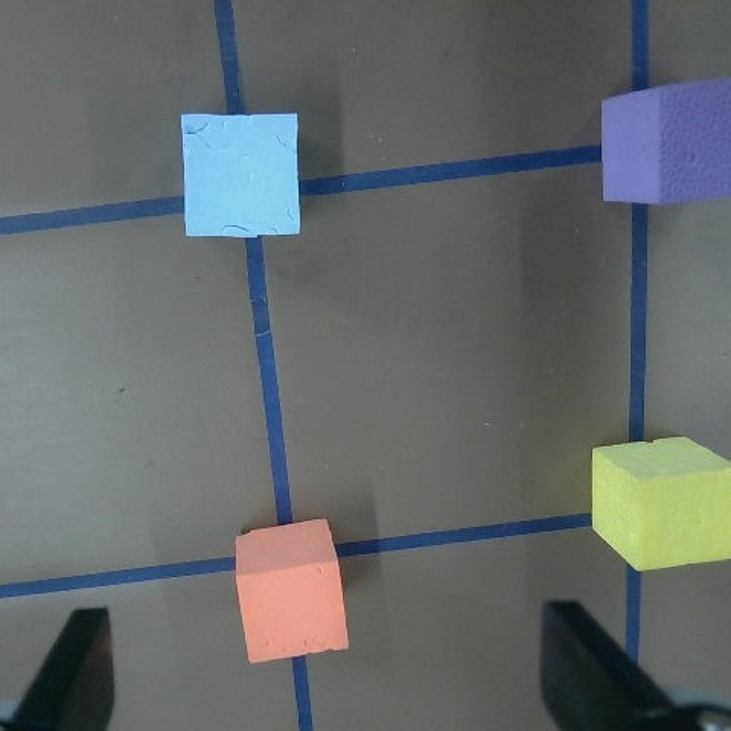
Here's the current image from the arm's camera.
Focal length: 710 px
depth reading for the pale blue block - 36.0 centimeters
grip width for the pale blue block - 5.7 centimeters
